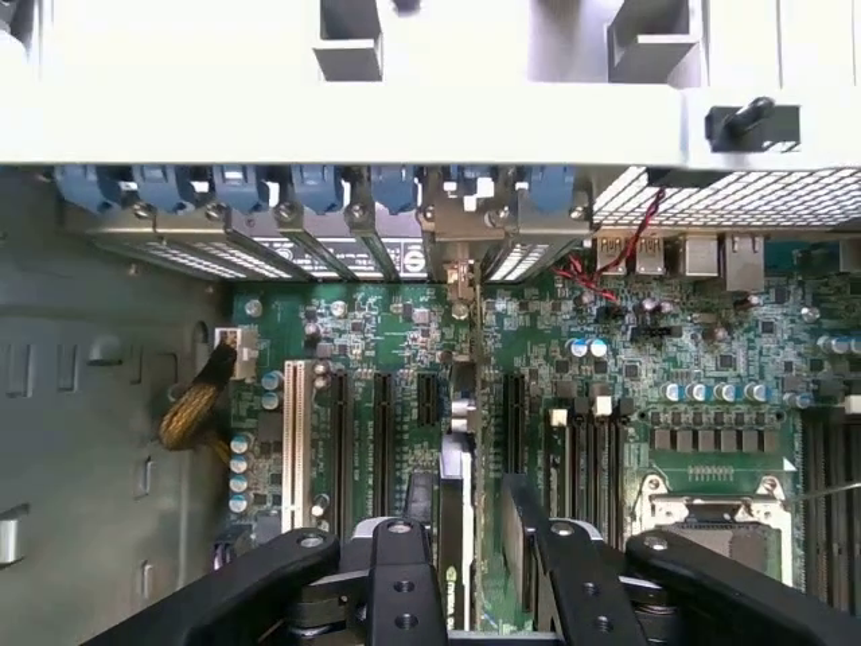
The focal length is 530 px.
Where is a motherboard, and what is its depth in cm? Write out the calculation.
Location: (674, 407)
Endpoints: (230, 462), (852, 426)
Span in pixels = √((852 - 230)² + (462 - 426)²) = 623 px
True span ≈ 29.5 cm
Depth = focal length × true span / span in pixels = 530 × 29.5 / 623 = 25.1 cm
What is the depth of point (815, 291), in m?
0.256
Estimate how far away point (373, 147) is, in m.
0.106
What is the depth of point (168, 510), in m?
0.213
